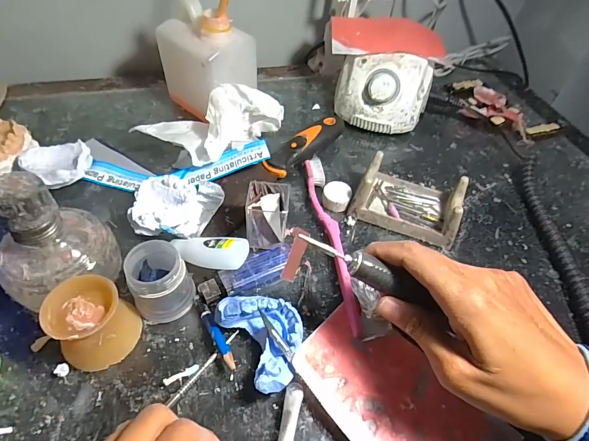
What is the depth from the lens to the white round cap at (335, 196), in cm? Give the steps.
Edge pixels: (336, 180), (336, 213)
Physical size across the view ≈ 3.2 cm
Apparent size = 213 - 180 = 33 px
Focal length ≈ 360 px
Depth = focal length * physical size / apparent size = 360 * 3.2 / 33 = 34.9 cm
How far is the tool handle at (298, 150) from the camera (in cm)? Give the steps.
Edge pixels: (268, 170), (341, 119)
Physical size across the view ≈ 9.8 cm
Apparent size = sqrt((341 - 268)^2 + (170 - 119)^2) = 89 px
Depth = focal length * physical size / apparent size = 360 * 9.8 / 89 = 39.6 cm
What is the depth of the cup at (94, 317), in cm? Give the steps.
Edge pixels: (39, 323), (142, 323)
Physical size across the view ≈ 7.0 cm
Apparent size = 142 - 39 = 103 px
Depth = focal length * physical size / apparent size = 360 * 7.0 / 103 = 24.5 cm
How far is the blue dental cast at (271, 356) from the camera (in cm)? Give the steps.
Edge pixels: (263, 296), (264, 394)
Physical size across the view ≈ 7.0 cm
Apparent size = sqrt((264 - 263)^2 + (394 - 296)^2) = 98 px
Depth = focal length * physical size / apparent size = 360 * 7.0 / 98 = 25.7 cm
